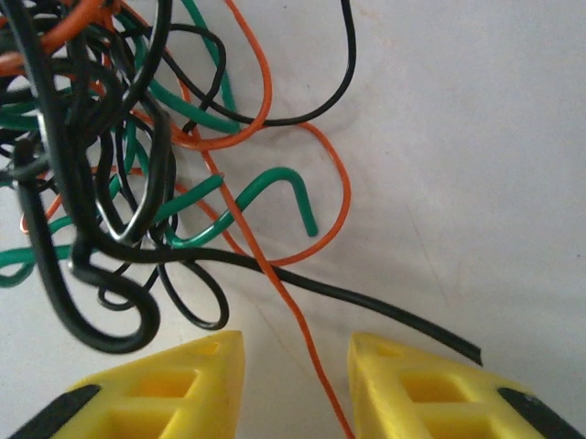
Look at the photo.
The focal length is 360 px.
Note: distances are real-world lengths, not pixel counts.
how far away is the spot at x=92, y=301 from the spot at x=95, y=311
3 mm
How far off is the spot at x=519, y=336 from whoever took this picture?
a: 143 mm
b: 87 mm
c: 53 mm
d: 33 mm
b
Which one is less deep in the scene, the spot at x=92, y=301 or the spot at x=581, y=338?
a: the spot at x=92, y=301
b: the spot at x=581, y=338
b
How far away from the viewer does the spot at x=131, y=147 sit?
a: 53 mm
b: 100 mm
b
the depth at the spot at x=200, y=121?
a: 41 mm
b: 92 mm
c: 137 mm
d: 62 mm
b
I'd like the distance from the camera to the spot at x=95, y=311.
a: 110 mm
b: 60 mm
a
